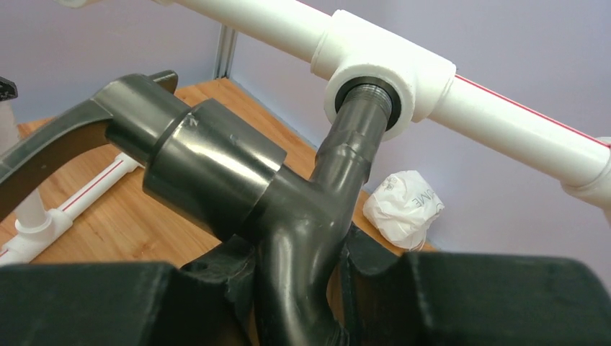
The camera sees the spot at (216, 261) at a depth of 3.0 inches.
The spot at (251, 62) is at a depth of 30.8 inches.
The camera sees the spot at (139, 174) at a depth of 20.4 inches.
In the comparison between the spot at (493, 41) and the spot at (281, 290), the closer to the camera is the spot at (281, 290).
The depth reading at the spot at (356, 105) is 4.4 inches.
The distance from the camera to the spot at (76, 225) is 16.8 inches.
